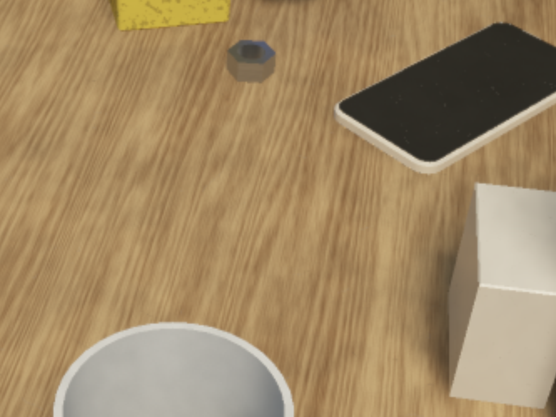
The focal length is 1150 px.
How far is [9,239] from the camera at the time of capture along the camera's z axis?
1.888 feet

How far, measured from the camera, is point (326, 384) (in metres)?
0.516

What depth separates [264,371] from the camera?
1.332 ft

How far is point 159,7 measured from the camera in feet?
2.393

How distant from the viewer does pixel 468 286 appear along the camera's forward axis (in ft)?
1.649

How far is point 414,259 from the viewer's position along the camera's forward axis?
586mm
